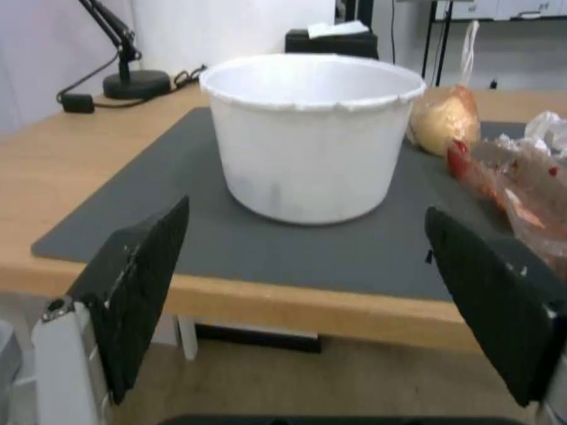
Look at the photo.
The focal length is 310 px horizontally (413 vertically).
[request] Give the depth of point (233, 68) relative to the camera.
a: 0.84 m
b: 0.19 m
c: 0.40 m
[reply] c
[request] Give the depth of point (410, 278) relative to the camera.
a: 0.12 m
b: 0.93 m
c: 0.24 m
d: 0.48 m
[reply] c
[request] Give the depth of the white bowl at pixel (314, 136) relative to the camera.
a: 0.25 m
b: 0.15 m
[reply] a
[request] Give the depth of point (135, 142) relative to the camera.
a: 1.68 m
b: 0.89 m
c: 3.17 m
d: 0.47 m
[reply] d
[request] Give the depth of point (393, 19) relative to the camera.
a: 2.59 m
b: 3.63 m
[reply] a
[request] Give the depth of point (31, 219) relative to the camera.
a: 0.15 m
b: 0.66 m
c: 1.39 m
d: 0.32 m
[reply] d
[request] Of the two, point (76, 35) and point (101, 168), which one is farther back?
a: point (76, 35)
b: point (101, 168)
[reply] a
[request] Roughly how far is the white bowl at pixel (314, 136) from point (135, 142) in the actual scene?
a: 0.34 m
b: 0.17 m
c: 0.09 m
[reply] a
